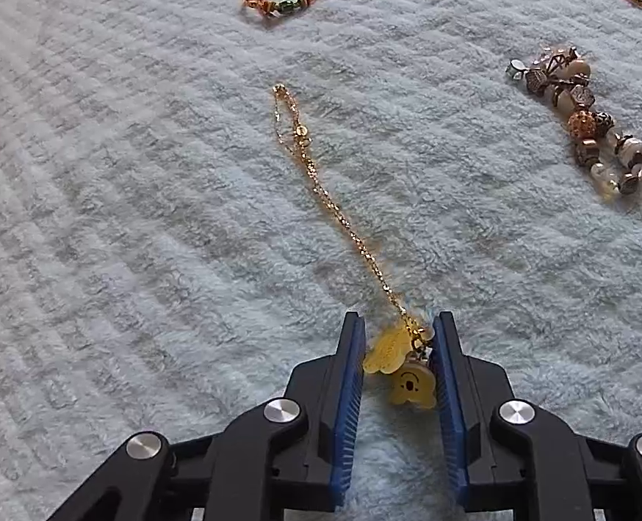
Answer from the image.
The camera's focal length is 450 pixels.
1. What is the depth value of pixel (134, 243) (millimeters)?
157 millimeters
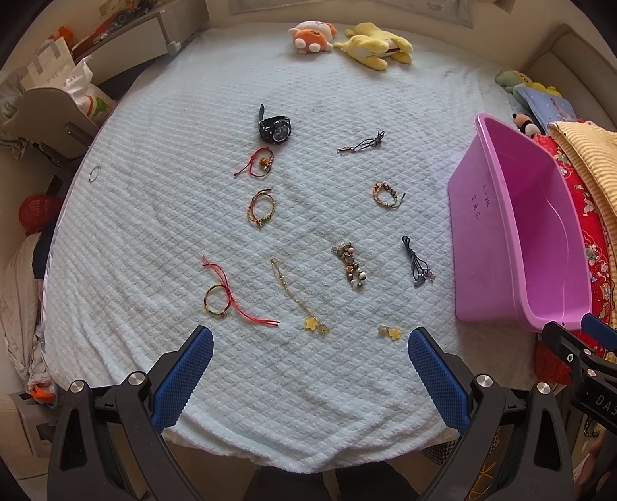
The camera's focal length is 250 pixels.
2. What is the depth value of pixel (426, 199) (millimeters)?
440 millimeters
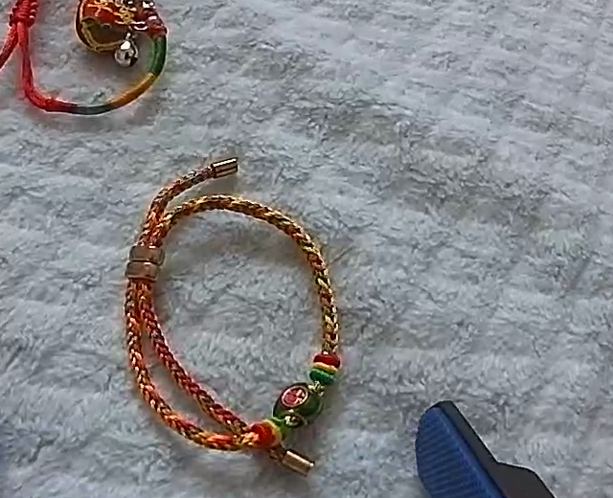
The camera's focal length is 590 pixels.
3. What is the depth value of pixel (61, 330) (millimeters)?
119 millimeters
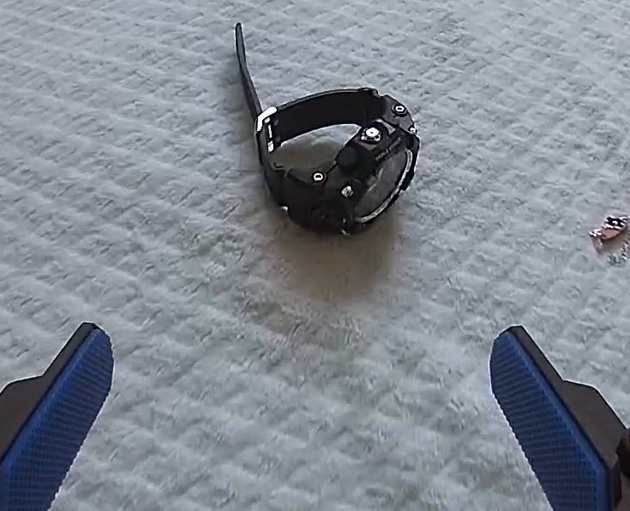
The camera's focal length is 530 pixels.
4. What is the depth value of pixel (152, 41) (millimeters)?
273 millimeters
